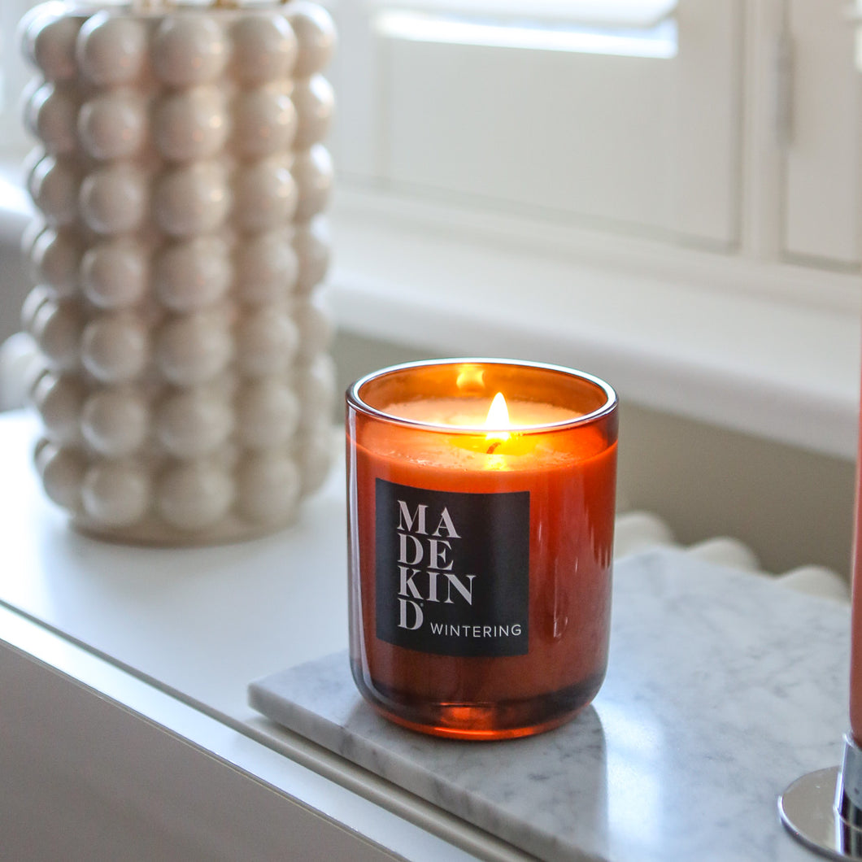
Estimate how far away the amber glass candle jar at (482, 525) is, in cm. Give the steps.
Edges: (482, 358), (482, 740)
Real size ≈ 11.6 cm
Size in pixels = 740 − 358 = 382 px
Focal length ≈ 2630 px
Distance from the camera = focal length × real size ÷ size in pixels = 2630 × 11.6 ÷ 382 = 79.9 cm
